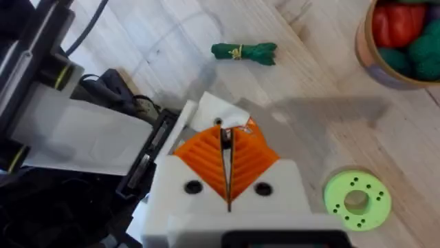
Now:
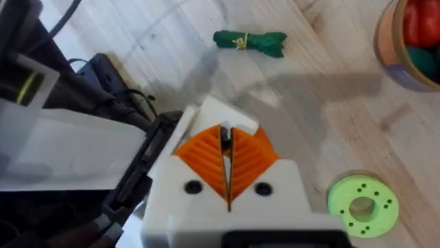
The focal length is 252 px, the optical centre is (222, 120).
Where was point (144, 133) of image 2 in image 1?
[151, 125]
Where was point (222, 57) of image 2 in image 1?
[220, 67]
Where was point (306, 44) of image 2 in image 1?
[294, 52]
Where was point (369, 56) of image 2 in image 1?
[352, 60]
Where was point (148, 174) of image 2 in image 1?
[155, 161]
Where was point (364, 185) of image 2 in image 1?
[356, 179]
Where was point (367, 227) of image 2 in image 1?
[363, 220]
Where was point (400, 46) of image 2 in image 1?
[372, 47]
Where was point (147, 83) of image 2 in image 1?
[153, 94]
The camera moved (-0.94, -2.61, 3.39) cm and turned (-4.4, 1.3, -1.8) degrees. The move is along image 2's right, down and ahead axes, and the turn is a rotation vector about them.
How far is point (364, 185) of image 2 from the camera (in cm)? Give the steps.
In image 1: (356, 179)
Lens distortion: small
Without the rotation = (356, 179) rotated by (4.4, -1.3, 1.8) degrees = (345, 162)
Shift in y = 162 - 185 = -23 px
Pixels from centre = 162 - 120 = 42 px
Depth = (focal length * move down - pixels from centre * move ahead) / shift = (252 * (-2.61) - 42 * 3.39) / (-23) = (-657.72 - 142.38) / (-23) = -800.1 / (-23) = 34.8 cm
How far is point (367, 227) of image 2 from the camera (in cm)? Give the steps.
In image 1: (363, 220)
Lens distortion: small
Without the rotation = (363, 220) rotated by (4.4, -1.3, 1.8) degrees = (349, 201)
Shift in y = 201 - 227 = -26 px
Pixels from centre = 201 - 120 = 81 px
Depth = (focal length * move down - pixels from centre * move ahead) / shift = (252 * (-2.61) - 81 * 3.39) / (-26) = (-657.72 - 274.59) / (-26) = -932.31 / (-26) = 35.9 cm
